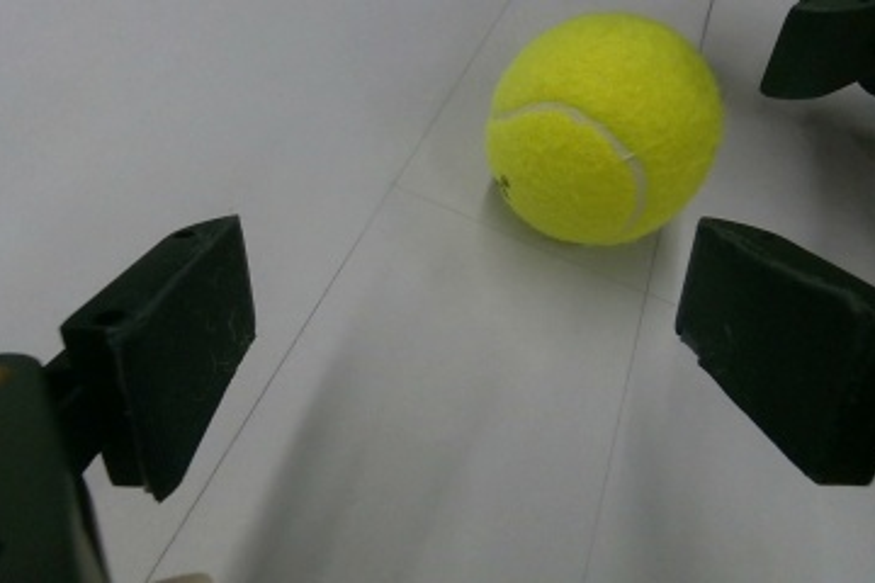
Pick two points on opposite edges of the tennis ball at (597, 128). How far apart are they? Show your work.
Real size: about 6.3 cm
Edges: (487, 128), (720, 128)
Size in pixels = 720 - 487 = 233 px
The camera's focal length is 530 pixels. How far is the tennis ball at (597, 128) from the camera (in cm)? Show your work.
Depth = focal length * real size / size in pixels = 530 * 6.3 / 233 = 14.3 cm
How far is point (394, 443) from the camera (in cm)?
13.7
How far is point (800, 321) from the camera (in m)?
0.065
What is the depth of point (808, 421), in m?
0.064
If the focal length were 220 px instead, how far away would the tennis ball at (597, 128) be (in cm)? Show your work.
Depth = focal length * real size / size in pixels = 220 * 6.3 / 233 = 5.9 cm
